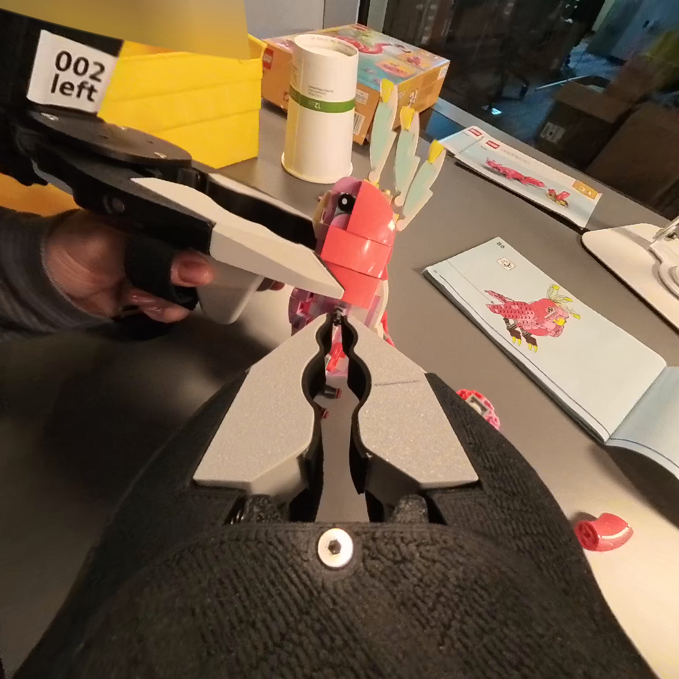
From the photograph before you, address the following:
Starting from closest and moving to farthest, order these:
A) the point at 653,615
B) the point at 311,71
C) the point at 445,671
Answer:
the point at 445,671 < the point at 653,615 < the point at 311,71

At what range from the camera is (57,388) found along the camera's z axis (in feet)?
0.60

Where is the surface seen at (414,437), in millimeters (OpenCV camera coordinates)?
(19, 25, 74)

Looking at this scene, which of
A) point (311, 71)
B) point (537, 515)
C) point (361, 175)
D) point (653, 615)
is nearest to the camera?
point (537, 515)

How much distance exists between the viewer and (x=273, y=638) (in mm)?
40

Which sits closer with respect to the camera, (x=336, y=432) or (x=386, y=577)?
(x=386, y=577)

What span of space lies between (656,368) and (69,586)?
1.429 feet

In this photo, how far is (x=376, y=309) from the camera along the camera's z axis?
0.520 ft

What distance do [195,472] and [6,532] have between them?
164 mm

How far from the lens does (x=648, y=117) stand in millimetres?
1857

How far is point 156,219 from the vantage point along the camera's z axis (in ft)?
0.40

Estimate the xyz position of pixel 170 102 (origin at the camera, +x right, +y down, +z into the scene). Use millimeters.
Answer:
(-149, -208, 262)

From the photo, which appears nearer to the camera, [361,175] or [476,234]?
[476,234]

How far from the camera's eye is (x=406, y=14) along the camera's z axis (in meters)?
2.76

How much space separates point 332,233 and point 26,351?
21.6cm

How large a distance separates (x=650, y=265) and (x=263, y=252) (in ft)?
1.52

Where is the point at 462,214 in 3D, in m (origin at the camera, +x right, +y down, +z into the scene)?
(0.150, -0.152, 0.362)

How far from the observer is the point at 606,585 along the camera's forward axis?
0.17 metres

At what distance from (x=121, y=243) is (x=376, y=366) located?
0.479 feet

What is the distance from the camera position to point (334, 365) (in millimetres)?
159

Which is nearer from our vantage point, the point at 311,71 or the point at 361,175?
the point at 311,71

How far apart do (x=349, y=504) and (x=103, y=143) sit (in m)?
0.21

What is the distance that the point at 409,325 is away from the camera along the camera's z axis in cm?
25.3
